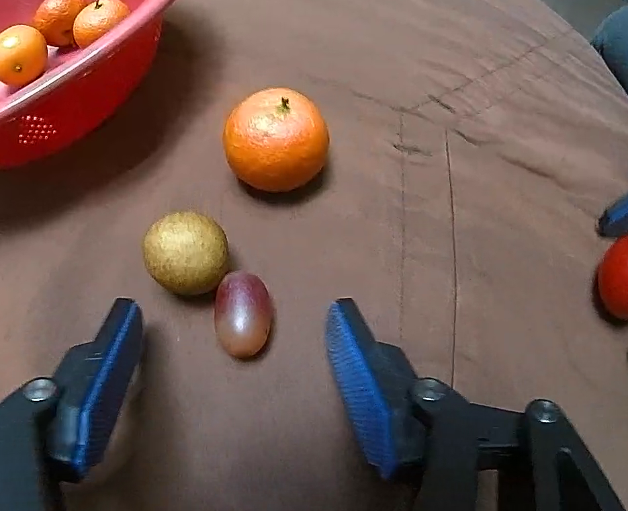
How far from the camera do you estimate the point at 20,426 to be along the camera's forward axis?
59mm

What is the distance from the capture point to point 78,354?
0.086 meters

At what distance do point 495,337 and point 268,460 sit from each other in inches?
3.26

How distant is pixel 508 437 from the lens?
0.252 ft

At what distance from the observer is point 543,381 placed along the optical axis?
0.409 ft

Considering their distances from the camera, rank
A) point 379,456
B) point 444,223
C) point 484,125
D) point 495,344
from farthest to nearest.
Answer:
1. point 484,125
2. point 444,223
3. point 495,344
4. point 379,456

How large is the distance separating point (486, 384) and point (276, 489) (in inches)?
2.87

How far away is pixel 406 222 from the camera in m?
0.152

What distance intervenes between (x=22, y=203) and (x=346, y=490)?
0.174 m

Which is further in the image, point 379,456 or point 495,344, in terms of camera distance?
point 495,344

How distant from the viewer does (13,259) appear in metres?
0.139

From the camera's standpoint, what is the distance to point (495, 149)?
16.9 cm

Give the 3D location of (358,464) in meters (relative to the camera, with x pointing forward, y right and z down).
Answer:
(0.114, 0.016, 0.063)

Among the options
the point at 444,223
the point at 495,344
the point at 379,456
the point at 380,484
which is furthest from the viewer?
the point at 444,223

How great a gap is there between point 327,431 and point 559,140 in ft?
0.549

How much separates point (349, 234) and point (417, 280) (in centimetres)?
3.0

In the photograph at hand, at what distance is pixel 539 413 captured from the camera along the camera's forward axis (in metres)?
0.077

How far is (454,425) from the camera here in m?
0.075

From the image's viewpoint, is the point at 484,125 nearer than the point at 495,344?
No

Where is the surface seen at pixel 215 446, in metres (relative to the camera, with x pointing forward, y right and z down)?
(0.114, -0.027, 0.059)

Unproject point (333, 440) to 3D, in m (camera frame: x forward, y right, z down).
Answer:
(0.117, 0.008, 0.055)

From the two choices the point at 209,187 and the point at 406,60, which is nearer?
the point at 209,187

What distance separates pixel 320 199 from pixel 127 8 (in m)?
0.165
